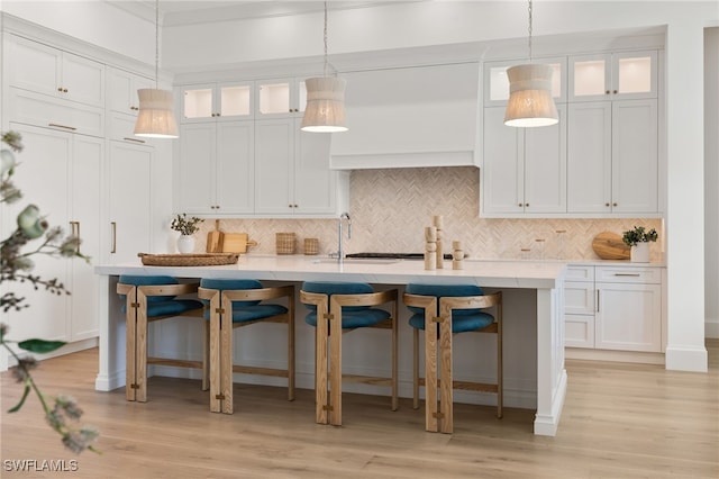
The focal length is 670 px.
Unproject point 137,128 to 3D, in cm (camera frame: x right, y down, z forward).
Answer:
(-147, -74, 448)

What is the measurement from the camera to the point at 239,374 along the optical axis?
4.82 m

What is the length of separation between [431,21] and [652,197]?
2438mm

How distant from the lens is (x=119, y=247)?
254 inches

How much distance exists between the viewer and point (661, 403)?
169 inches

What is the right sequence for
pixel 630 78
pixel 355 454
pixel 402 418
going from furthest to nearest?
pixel 630 78, pixel 402 418, pixel 355 454

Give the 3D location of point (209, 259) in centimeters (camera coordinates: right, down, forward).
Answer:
(-100, 13, 451)

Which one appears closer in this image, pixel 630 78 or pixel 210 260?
pixel 210 260

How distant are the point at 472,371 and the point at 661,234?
2.88 metres

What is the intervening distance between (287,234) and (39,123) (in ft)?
8.58

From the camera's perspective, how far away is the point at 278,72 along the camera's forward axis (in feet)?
22.4

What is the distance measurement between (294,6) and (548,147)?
2.69 meters

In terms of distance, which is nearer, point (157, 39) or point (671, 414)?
point (671, 414)

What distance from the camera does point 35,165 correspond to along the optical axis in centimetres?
547

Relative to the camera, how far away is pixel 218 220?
24.7 feet

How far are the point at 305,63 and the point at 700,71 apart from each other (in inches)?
137

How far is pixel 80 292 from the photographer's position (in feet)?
19.6

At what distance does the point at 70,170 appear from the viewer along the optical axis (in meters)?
5.82

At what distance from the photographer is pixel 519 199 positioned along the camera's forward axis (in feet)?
20.1

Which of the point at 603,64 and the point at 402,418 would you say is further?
the point at 603,64

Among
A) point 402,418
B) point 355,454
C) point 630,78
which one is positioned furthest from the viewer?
point 630,78

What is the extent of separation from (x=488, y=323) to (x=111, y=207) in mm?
4057

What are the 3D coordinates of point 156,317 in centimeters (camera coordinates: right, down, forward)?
(-132, 51, 438)
